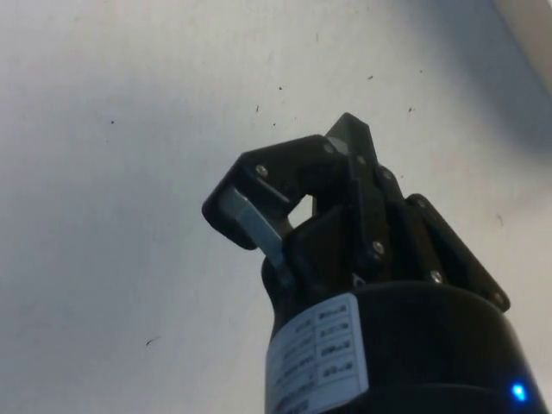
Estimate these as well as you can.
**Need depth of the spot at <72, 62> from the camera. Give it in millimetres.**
The spot at <72, 62> sits about 404 millimetres away.

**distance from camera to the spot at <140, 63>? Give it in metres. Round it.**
Somewhere near 0.41 metres.

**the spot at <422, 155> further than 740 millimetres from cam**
no

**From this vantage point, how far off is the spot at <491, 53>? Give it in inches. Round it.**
17 inches.

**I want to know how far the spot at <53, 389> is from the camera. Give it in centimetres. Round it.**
Roughly 53 centimetres.

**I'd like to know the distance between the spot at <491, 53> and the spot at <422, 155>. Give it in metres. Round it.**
roughly 0.10 metres

